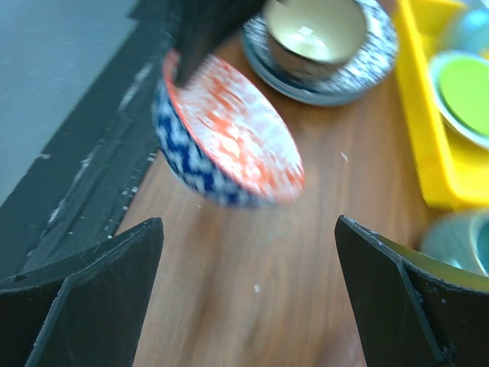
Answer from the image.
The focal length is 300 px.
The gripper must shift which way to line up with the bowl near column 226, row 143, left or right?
Left, that's it.
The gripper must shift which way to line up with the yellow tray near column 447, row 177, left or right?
Right, that's it.
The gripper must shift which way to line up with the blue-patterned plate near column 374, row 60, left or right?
Right, that's it.
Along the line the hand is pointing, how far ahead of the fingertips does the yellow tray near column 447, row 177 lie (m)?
Close to 0.155m.
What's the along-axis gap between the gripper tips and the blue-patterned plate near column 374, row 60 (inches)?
Roughly 13.1in.
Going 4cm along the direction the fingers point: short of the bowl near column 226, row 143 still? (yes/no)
Yes
